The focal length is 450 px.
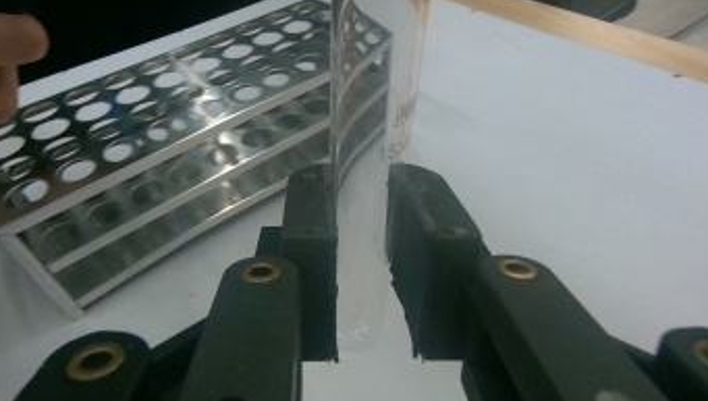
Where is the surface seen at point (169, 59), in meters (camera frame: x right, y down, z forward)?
(-0.118, -0.090, 0.282)

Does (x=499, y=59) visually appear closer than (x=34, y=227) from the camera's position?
No

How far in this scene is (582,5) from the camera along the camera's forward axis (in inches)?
59.30

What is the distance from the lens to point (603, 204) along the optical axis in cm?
27.4

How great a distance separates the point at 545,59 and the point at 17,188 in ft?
1.30

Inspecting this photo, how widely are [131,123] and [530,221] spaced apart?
228 millimetres

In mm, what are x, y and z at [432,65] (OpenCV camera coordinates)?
(69, -118, 401)

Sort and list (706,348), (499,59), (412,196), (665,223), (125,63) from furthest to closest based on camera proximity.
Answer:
(125,63) > (499,59) > (665,223) > (412,196) > (706,348)

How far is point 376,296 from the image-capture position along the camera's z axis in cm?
9.9

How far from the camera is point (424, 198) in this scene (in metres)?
0.08

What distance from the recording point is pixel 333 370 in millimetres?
207

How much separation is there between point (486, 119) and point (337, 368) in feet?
0.72

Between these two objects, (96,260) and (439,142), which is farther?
(439,142)

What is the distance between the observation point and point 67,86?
0.41m

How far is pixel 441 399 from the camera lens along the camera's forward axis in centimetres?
19.6

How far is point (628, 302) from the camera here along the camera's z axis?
227 mm

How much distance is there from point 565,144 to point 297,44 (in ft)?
0.63

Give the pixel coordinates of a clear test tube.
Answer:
[378,84]
